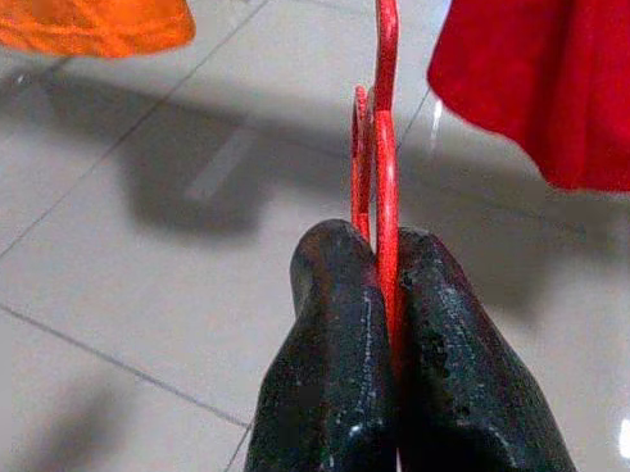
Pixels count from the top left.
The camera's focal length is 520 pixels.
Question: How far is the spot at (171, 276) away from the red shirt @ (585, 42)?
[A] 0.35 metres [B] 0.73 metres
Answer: B

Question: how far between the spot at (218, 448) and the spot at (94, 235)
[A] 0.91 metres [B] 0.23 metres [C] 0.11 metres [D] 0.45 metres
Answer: D

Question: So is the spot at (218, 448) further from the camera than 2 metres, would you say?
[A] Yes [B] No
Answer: B

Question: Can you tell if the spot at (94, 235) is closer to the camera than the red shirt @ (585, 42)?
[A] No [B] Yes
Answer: A

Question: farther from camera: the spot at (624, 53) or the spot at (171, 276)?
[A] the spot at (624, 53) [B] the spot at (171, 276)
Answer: B

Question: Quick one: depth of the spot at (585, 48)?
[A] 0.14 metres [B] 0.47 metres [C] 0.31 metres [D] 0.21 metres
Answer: C

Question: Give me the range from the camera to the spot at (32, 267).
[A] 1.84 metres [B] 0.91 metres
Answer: B

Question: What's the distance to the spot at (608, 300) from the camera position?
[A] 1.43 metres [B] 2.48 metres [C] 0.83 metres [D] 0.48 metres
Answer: C

